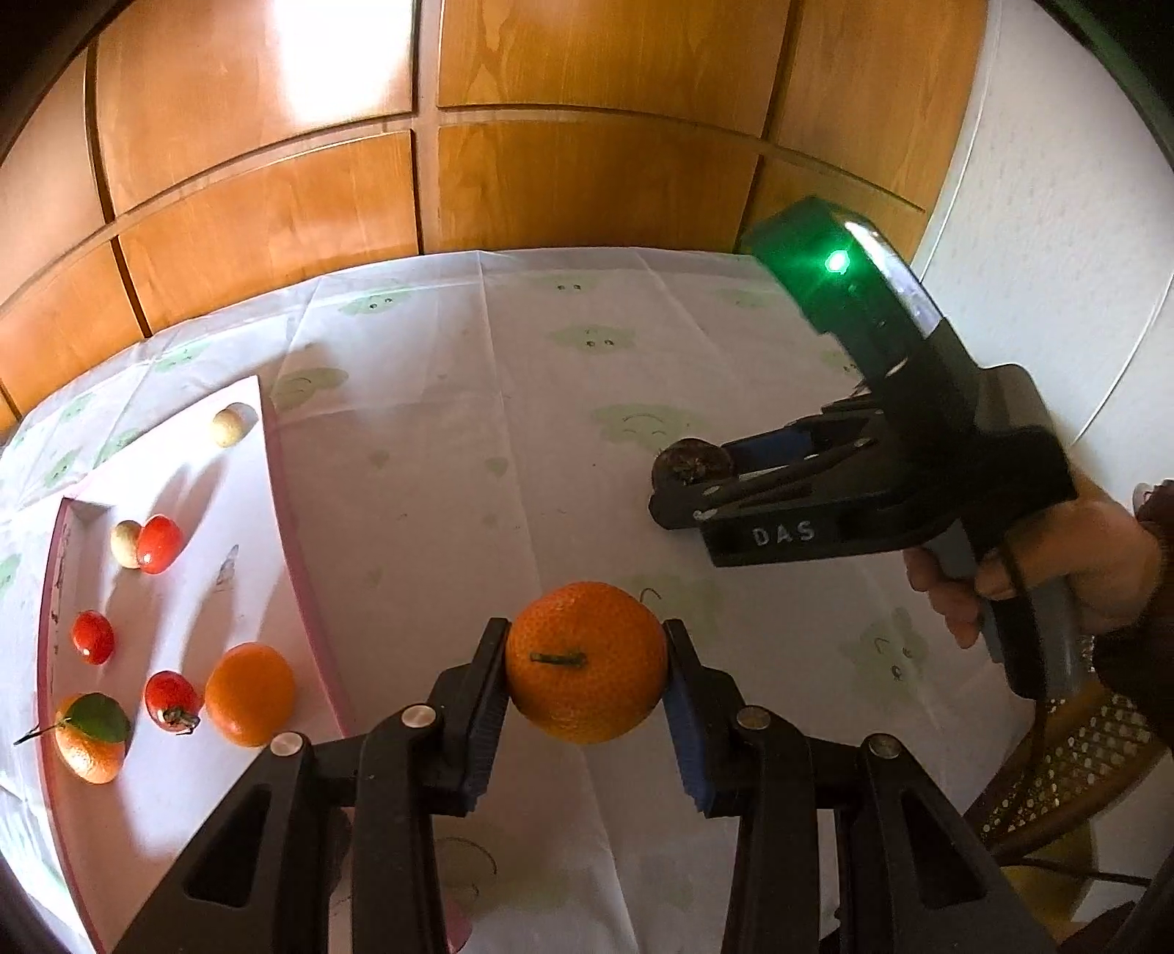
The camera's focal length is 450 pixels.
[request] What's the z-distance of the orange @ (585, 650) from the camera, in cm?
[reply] 9.3cm
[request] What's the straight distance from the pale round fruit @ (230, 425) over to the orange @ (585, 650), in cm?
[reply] 25.1cm
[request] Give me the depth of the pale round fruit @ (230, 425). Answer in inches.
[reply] 8.0in
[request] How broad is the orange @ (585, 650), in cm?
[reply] 3.6cm
